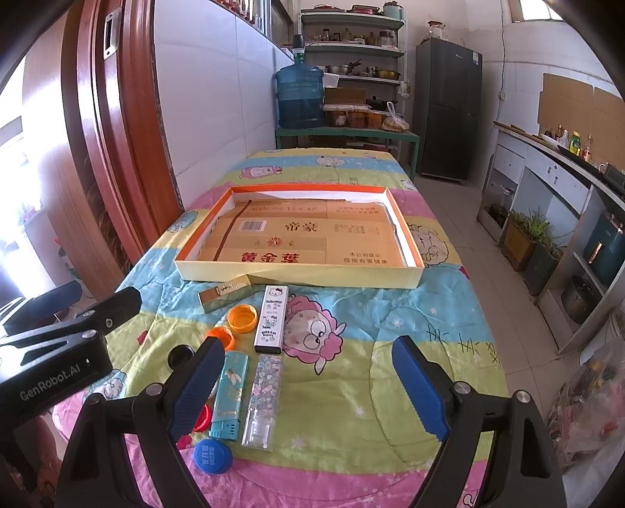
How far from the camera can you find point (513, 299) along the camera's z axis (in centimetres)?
89.2

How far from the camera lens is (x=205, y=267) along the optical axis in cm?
26.5

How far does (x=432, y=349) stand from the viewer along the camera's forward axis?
0.677 ft

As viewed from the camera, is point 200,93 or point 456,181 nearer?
point 200,93

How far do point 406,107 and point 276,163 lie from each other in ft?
6.733

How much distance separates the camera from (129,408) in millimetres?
56

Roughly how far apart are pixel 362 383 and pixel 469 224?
5.537 ft

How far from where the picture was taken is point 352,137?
1.895 metres

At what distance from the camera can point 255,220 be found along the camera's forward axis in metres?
0.368

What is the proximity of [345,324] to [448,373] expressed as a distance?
11.5 centimetres

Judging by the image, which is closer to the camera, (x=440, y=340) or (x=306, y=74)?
(x=440, y=340)

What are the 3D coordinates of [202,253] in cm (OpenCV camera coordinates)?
(-15.5, -2.8, 32.2)

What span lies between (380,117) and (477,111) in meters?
1.449

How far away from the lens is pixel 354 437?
5.98 inches

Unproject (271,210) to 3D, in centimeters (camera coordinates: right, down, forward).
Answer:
(-6.7, -11.0, 40.6)

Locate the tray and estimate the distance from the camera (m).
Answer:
(297, 276), 0.264 m

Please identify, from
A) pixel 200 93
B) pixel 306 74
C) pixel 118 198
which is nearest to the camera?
pixel 118 198

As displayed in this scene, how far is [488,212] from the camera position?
1.329 meters
